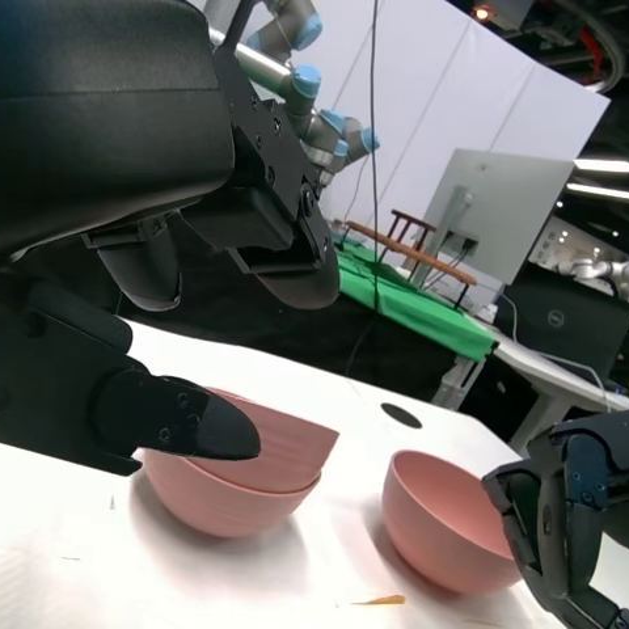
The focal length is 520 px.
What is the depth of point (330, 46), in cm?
207.4
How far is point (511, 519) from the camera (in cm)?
23.9
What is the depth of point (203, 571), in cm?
28.7
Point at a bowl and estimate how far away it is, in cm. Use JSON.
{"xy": [468, 560], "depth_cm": 32.2}
